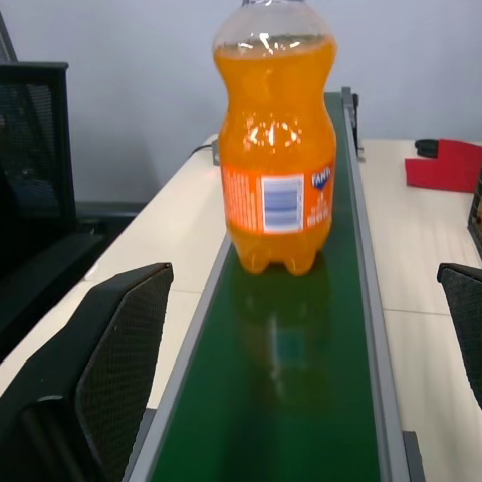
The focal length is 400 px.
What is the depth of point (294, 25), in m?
0.186
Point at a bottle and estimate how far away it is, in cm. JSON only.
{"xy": [274, 49], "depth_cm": 18.0}
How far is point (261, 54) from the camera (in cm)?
18.0
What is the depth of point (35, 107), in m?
0.679
